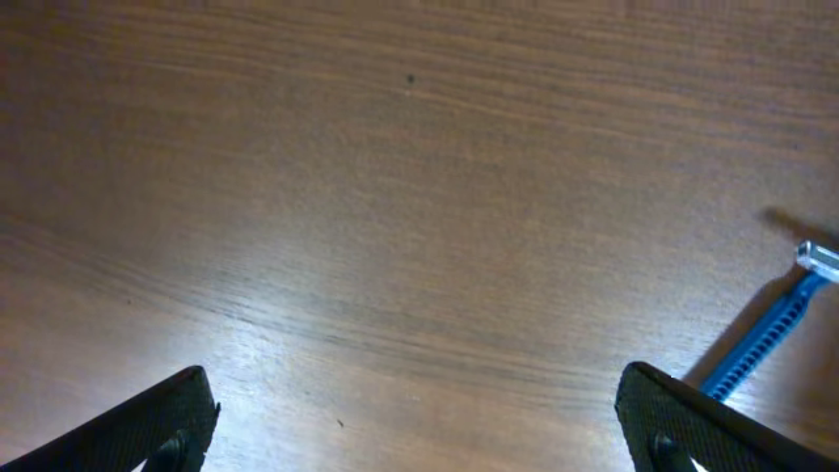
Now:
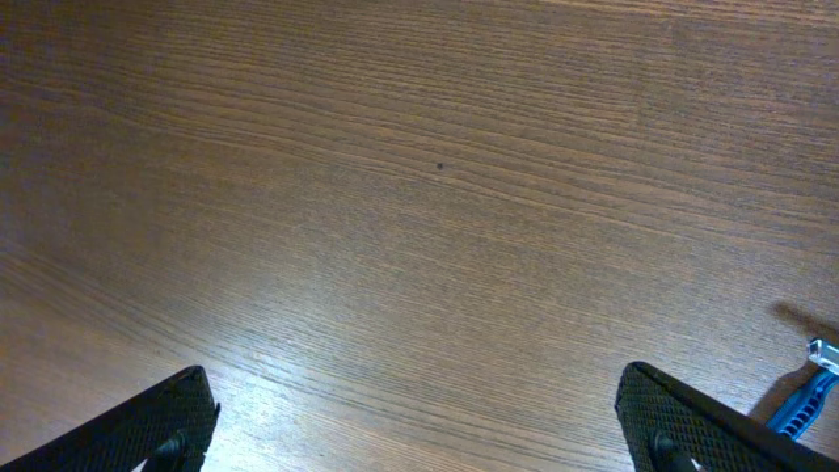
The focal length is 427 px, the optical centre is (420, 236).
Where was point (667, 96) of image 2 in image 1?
out of view
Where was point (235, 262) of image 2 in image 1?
[197, 201]
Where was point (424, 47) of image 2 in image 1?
out of view
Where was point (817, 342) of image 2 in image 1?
[806, 244]
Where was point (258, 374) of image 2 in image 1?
[235, 316]
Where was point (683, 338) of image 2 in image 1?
[670, 251]
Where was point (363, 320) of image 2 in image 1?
[339, 254]
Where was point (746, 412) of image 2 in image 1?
[730, 321]
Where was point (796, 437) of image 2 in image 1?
[777, 341]
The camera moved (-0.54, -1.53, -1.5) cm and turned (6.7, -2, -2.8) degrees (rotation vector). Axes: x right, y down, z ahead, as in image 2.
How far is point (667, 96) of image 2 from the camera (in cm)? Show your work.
Same point in image 1: out of view, so can't triangulate
Estimated depth ≈ 21.3 cm
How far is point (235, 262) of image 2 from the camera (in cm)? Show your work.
Same point in image 1: (197, 201)
Lens distortion: small
Corrected for the turn = (197, 201) rotated by (-6.7, 2, 2.8) degrees = (217, 241)
Shift in y = 241 − 262 = -21 px
Pixels from centre = 241 − 236 = 5 px
Depth = (focal length × move down − pixels from centre × move ahead) ÷ shift = (427 × (-1.53) − 5 × (-1.5)) ÷ (-21) = (-653.31 − (-7.5)) ÷ (-21) = -645.81 ÷ (-21) = 30.8 cm
